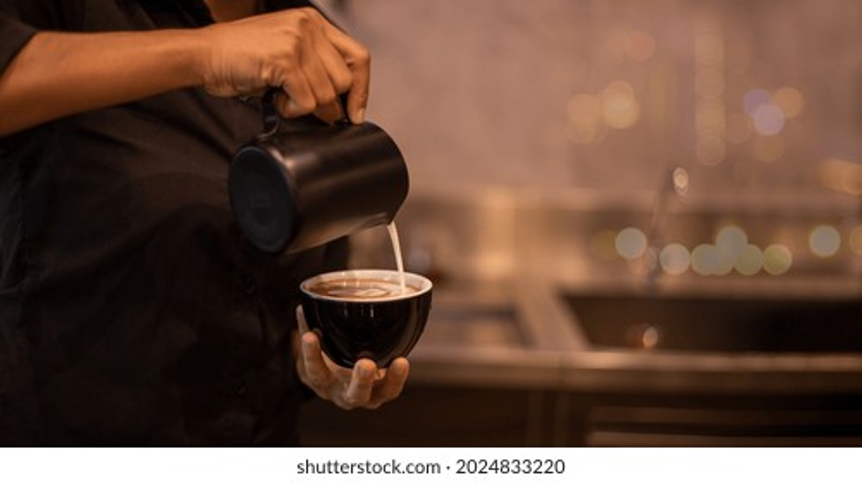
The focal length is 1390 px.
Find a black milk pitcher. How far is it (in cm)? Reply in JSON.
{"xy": [314, 181], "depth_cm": 98.1}
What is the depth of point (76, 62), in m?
0.977
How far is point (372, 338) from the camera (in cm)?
105.4
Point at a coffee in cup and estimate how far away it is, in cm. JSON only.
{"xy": [367, 314], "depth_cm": 104.0}
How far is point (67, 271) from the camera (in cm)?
113.3
